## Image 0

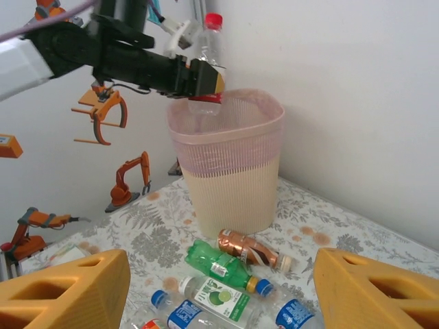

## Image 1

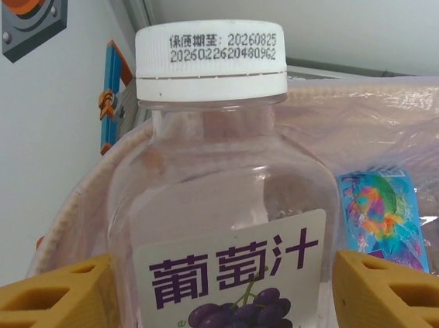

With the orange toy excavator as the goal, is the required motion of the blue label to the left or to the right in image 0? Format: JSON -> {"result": "left"}
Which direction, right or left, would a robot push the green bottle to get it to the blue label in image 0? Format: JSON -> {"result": "right"}
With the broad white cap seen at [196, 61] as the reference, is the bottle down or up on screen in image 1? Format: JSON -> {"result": "down"}
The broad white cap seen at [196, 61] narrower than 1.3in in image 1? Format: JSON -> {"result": true}
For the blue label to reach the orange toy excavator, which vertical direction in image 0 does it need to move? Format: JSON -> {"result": "up"}
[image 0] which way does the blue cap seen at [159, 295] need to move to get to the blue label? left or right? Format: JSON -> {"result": "right"}
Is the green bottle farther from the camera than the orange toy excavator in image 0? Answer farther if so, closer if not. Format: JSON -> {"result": "closer"}
